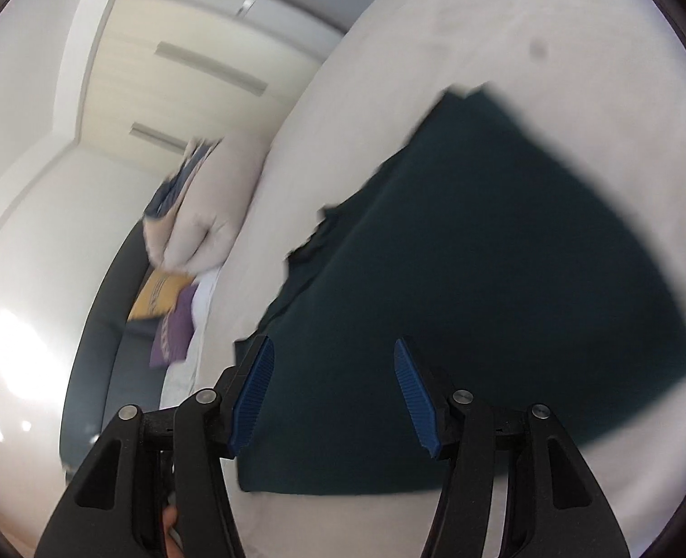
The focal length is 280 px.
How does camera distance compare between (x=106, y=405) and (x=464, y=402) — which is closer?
(x=464, y=402)

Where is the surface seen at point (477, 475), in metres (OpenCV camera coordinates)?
(0.032, 0.046, 0.048)

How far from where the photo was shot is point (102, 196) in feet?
6.834

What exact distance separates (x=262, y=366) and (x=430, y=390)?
0.200ft

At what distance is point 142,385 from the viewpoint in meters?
1.348

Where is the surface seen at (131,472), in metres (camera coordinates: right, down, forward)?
(-0.050, 0.047, 0.040)

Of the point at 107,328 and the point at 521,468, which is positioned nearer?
the point at 521,468

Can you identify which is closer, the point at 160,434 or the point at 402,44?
the point at 160,434

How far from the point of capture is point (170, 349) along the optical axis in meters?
1.328

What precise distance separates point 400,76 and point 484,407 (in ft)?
1.233

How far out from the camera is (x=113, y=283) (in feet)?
5.285

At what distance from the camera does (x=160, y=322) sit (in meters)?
1.522

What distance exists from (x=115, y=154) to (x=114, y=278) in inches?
75.27

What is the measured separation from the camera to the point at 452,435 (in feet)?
0.219

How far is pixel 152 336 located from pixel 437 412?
1.998 m

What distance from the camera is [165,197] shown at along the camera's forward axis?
1.215m

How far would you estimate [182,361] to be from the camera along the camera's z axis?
1.286 meters

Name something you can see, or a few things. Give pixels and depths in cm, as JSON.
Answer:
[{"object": "purple cushion", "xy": [173, 332], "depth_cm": 134.7}, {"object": "yellow cushion", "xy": [160, 291], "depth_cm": 152.4}]
